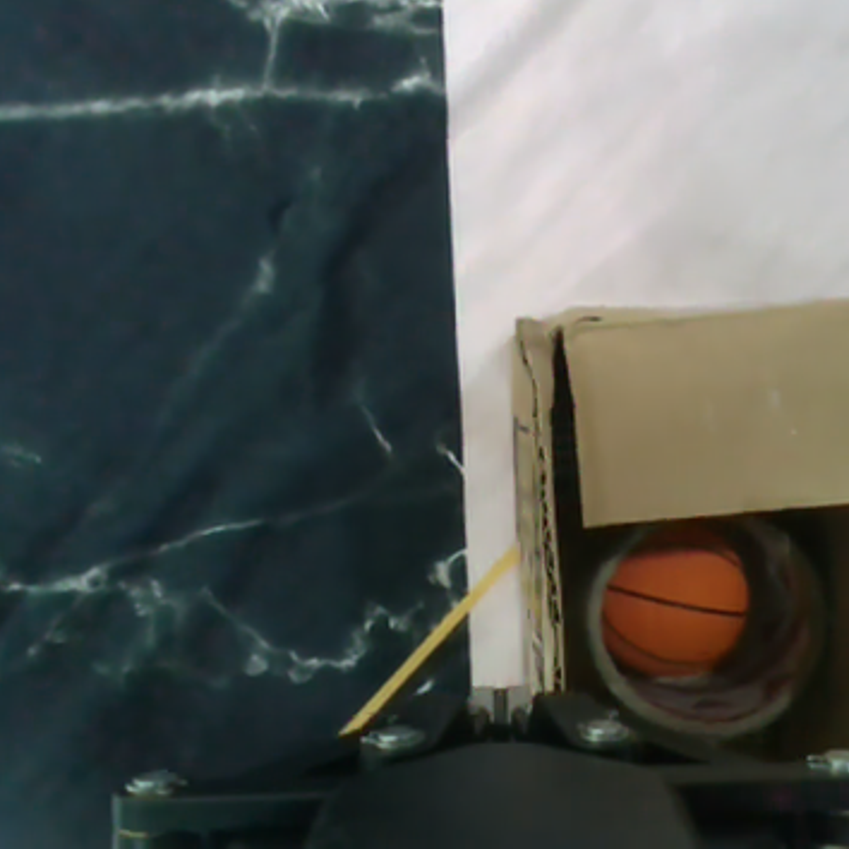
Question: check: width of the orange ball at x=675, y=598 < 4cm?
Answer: No.

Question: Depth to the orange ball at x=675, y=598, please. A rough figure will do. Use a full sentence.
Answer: The depth of the orange ball at x=675, y=598 is 39cm.

